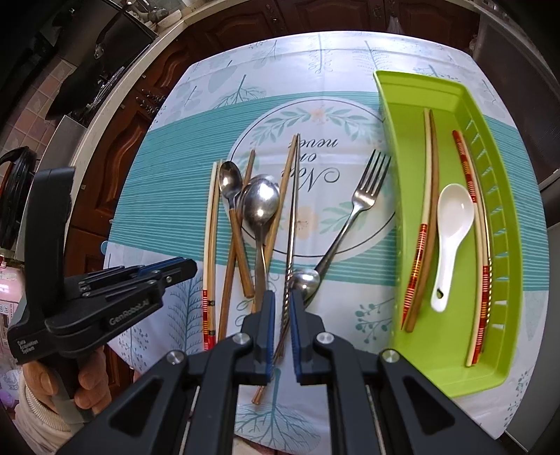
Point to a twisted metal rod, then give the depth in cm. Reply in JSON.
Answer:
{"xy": [292, 224], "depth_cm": 19.4}

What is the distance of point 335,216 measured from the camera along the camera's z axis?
18.7cm

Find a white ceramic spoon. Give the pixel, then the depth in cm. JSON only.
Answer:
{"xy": [451, 224], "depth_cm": 14.0}

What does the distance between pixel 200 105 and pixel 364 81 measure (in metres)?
0.266

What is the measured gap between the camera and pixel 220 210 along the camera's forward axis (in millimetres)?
227

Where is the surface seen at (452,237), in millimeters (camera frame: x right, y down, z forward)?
(141, -3, 135)

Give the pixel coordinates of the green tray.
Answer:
(455,377)

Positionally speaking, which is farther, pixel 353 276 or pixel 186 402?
pixel 353 276

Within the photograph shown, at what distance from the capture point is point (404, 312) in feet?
0.466

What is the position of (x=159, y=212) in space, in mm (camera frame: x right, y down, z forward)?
(-169, -40, 261)

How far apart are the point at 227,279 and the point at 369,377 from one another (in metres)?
0.162

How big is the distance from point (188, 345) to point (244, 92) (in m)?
0.353

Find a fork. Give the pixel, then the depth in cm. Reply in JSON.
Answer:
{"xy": [364, 195], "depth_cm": 18.1}

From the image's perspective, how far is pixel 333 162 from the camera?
0.651 feet

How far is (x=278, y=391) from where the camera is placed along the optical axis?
0.542 feet

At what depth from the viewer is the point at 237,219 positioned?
20.6cm

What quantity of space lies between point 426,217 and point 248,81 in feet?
1.057

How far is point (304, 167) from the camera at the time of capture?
0.207 m

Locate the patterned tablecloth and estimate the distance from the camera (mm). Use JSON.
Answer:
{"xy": [196, 147], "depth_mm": 267}

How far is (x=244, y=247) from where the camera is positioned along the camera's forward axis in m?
0.207

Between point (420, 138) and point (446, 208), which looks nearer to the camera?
point (446, 208)
